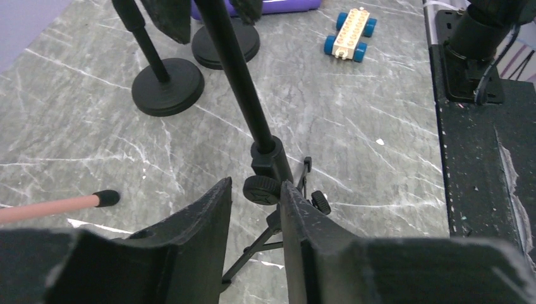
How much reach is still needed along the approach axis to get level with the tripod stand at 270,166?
Close to 9 millimeters.
